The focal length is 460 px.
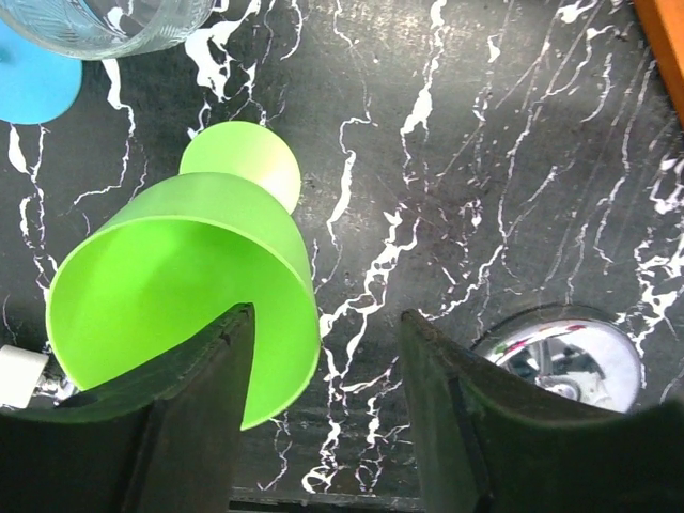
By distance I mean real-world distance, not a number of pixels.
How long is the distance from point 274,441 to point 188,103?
27.7cm

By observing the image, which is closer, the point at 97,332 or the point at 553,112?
the point at 97,332

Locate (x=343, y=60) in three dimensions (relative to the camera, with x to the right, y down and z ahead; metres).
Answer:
(0.001, -0.112, 0.265)

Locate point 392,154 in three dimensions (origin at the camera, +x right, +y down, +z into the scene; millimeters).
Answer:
(32, -64, 291)

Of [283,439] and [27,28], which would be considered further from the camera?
[283,439]

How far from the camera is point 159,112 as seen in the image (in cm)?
26.7

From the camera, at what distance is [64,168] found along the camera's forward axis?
276 mm

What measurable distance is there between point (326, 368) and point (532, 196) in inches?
7.69

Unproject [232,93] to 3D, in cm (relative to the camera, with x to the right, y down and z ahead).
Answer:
(-6.4, -9.4, 26.7)

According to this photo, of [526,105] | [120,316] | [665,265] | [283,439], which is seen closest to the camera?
[120,316]

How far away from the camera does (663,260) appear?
34.4 centimetres

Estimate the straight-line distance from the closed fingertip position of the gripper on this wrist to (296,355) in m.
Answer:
0.020

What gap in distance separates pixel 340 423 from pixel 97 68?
31.0 cm

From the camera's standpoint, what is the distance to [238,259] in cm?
19.2

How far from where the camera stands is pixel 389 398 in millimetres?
379

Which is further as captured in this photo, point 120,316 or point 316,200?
point 316,200

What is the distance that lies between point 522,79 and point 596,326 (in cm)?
19.0

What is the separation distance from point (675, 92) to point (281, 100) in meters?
0.237

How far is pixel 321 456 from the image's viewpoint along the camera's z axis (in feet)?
1.318

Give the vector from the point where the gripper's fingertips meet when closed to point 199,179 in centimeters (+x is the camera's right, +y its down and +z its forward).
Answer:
(-4.2, -4.5, 0.4)

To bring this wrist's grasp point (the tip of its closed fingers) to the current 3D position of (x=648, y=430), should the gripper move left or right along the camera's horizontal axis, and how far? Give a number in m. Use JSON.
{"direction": "right", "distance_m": 0.032}

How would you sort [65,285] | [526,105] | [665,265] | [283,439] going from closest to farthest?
[65,285] → [526,105] → [665,265] → [283,439]

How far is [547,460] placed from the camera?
5.2 cm

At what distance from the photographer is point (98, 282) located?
0.477 feet

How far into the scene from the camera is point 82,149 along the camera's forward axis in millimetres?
272

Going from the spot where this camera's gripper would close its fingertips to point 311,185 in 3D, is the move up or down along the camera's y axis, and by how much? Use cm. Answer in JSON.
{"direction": "up", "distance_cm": 6.4}

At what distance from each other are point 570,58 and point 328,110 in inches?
5.77
